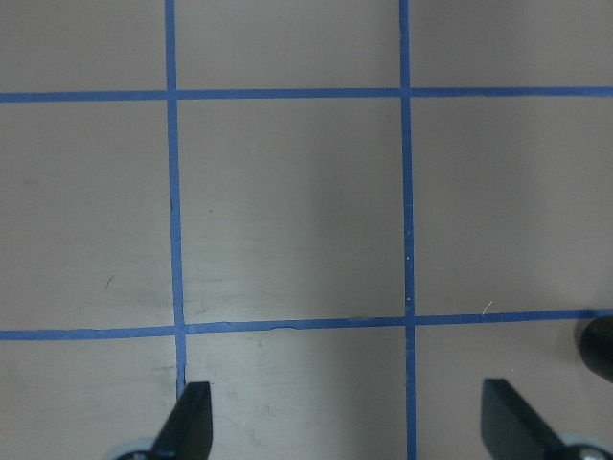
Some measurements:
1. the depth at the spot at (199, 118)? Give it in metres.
0.454
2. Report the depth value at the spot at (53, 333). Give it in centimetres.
45.4
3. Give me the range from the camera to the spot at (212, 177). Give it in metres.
0.457
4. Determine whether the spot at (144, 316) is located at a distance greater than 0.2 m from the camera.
Yes.
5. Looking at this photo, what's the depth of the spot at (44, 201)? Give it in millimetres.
449
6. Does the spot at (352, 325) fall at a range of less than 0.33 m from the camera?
No.
